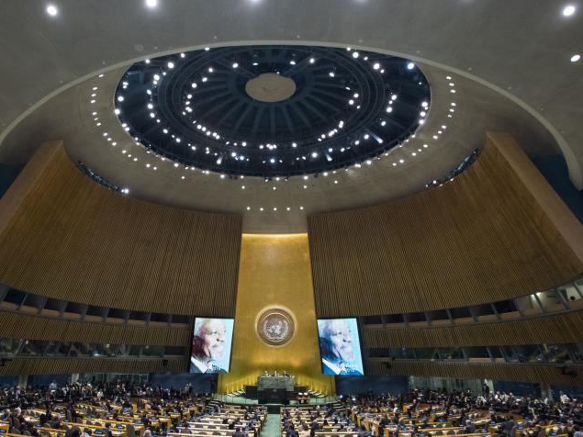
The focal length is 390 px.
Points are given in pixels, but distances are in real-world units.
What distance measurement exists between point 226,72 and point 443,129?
964cm

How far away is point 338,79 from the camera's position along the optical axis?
55.3 feet

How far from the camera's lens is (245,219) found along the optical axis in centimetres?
2625

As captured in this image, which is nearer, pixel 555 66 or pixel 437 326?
pixel 555 66

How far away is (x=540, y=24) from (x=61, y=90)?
12.5m

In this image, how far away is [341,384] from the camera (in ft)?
85.3

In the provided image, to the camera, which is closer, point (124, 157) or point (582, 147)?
point (582, 147)

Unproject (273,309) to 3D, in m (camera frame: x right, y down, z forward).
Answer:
(-1.39, 6.57, 27.73)

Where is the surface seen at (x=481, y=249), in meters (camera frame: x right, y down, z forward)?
(8.53, 1.39, 18.38)

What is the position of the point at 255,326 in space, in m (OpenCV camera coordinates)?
(-2.61, 7.69, 27.33)

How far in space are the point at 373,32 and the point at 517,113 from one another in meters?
8.42

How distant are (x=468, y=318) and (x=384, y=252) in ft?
17.2

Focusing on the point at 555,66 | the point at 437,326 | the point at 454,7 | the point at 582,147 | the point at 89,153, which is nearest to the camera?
the point at 454,7

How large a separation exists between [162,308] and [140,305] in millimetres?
1299

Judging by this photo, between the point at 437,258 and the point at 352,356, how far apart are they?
24.0ft

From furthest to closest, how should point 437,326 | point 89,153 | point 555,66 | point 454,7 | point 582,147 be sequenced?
point 437,326
point 89,153
point 582,147
point 555,66
point 454,7

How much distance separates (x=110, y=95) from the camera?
14103 millimetres

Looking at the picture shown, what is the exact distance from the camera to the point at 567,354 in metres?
16.0

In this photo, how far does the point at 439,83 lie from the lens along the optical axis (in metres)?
14.4

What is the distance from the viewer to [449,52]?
34.1 feet

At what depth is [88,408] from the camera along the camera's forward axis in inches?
530

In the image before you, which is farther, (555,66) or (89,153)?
(89,153)

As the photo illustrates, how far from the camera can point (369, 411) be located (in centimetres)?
1691
